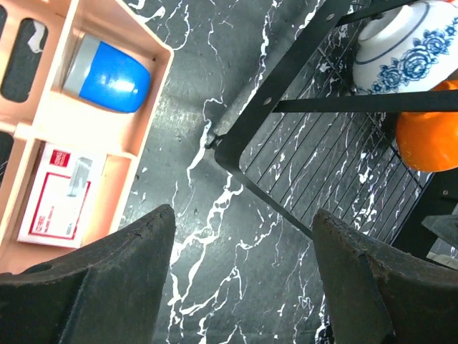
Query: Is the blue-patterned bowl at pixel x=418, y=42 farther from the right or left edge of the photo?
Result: Left.
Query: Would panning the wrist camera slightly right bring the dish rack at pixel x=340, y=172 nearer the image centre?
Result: Yes.
